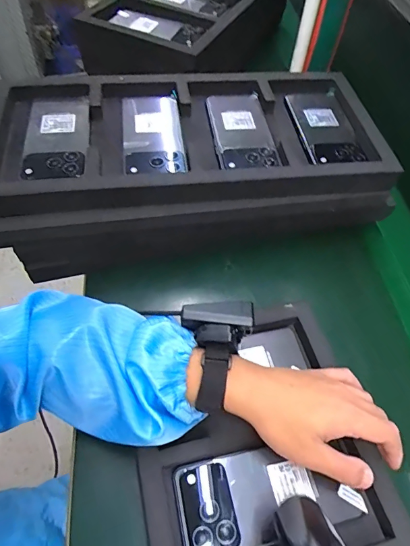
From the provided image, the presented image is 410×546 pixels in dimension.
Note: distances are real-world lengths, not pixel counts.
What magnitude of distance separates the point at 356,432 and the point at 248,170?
0.289m

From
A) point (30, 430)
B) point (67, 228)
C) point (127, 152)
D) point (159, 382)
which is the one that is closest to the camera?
point (159, 382)

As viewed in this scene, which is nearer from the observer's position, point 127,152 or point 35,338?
point 35,338

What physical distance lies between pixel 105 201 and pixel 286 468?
329 mm

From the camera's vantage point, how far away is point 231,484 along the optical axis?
13.68 inches

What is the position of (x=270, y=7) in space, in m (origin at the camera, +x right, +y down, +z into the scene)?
(0.144, -0.588, 0.843)

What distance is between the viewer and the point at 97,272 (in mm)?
493

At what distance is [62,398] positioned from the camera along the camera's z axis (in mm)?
330

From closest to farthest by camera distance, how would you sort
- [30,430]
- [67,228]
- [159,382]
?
1. [159,382]
2. [67,228]
3. [30,430]

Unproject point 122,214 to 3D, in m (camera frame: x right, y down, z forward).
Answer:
(-0.094, -0.066, 0.434)

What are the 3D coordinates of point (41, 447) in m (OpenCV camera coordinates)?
(-0.468, 0.501, 1.094)

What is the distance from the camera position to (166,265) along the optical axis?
1.653 feet

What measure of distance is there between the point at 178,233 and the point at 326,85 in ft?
1.094

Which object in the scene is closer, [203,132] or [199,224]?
[199,224]

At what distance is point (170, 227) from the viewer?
0.449 meters

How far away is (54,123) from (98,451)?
405 millimetres

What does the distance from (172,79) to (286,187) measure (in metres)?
0.269

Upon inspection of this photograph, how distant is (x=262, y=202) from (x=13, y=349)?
0.982 feet

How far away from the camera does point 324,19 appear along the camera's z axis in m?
0.600

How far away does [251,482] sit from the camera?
350 millimetres

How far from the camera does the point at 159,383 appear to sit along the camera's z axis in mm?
313

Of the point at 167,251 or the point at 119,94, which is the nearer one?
the point at 167,251

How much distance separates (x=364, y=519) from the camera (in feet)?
1.120
